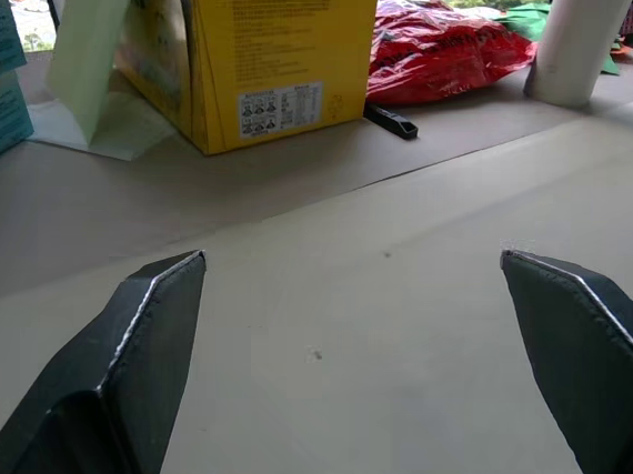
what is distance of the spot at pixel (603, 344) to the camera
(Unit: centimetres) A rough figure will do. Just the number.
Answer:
7
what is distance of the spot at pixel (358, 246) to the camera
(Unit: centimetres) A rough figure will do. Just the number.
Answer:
22
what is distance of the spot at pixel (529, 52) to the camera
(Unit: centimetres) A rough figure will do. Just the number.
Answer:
42
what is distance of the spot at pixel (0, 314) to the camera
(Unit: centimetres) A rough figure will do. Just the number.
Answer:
18
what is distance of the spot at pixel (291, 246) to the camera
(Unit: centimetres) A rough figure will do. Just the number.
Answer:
22
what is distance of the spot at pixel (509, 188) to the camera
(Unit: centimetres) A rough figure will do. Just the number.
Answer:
27
